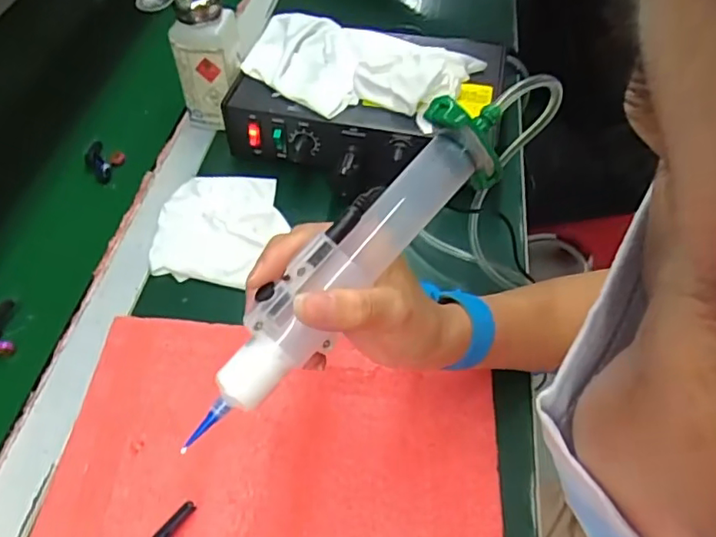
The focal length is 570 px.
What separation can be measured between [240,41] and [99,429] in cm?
35.9

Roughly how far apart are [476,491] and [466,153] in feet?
0.667

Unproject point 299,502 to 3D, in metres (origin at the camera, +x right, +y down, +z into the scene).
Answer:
(-0.035, 0.138, 0.338)

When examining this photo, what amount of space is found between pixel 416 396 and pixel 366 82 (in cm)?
26.2

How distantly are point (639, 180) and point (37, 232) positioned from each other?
0.845 meters

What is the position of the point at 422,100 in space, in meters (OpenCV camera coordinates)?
(0.053, -0.140, 0.479)

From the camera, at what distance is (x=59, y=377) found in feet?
1.287

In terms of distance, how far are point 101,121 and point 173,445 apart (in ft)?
1.246

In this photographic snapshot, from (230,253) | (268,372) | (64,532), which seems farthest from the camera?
(230,253)

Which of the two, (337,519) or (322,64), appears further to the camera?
(322,64)

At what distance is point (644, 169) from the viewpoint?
2.865 feet

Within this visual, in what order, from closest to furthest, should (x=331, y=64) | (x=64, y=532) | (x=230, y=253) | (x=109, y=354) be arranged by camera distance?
1. (x=64, y=532)
2. (x=109, y=354)
3. (x=230, y=253)
4. (x=331, y=64)

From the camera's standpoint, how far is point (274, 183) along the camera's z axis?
51.1 cm

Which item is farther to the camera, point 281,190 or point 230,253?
point 281,190

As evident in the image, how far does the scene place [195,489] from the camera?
34.0 cm

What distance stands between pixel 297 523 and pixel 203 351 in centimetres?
13.4

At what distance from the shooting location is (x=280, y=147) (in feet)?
1.658

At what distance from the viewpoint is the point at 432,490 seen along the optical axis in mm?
346

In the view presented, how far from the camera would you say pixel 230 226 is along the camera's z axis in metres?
0.449

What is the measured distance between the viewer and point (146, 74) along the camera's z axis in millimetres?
542

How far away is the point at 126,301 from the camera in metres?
0.438

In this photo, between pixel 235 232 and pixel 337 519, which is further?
pixel 235 232

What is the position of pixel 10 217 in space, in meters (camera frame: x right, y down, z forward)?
(-0.371, -0.054, 0.604)
